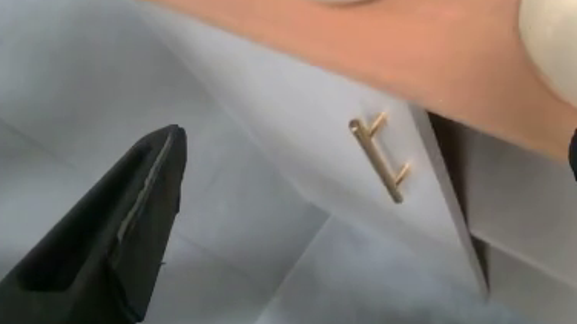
Q1. What distance is point (540, 255) from the camera at (m)?
A1. Approx. 0.570 m.

Q2. How far into the scene is point (431, 158), counting from the camera (m)?
A2. Approx. 0.449 m.

Q3. From the camera, how far is point (462, 240) (m)?
A3. Approx. 0.604 m.

Q4. I want to know how far point (462, 240) is from point (540, 255). I need it in m.
A4. Approx. 0.092 m.

